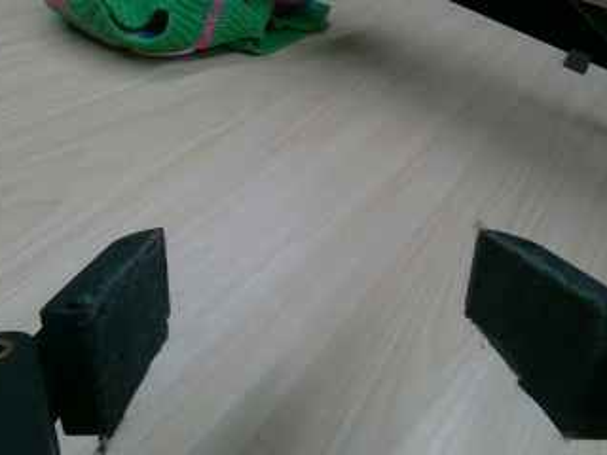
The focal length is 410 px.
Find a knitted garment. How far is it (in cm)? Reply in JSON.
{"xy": [158, 27], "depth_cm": 25.2}
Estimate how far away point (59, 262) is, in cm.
16.5
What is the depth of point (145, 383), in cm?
14.1
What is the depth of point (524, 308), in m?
0.078
